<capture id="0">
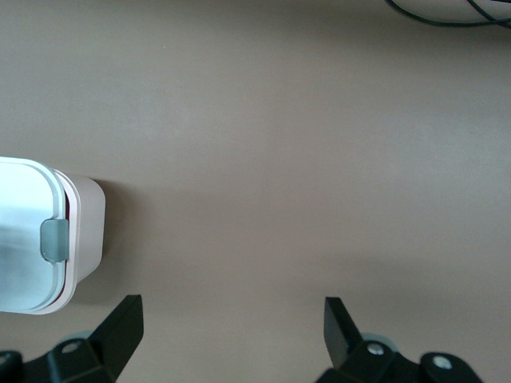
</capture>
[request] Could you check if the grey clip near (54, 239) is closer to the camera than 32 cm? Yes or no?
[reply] No
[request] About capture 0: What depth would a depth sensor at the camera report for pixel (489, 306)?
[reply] 60.5 cm
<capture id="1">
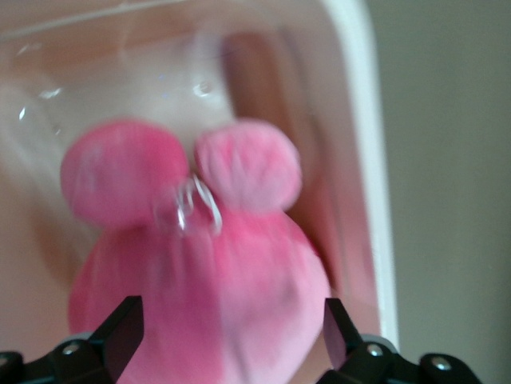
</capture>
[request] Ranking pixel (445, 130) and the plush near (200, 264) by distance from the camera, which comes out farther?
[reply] Pixel (445, 130)
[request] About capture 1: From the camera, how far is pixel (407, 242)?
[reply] 36.9 cm
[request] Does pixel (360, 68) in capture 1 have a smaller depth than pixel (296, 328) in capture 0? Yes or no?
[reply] Yes
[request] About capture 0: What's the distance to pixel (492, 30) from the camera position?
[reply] 57.0 cm
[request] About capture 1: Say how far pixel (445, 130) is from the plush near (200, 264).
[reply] 29.7 cm
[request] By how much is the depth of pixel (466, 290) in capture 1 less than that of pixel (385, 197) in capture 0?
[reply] 16.4 cm
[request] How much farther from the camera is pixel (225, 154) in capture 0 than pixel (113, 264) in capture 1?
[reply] 40.9 cm
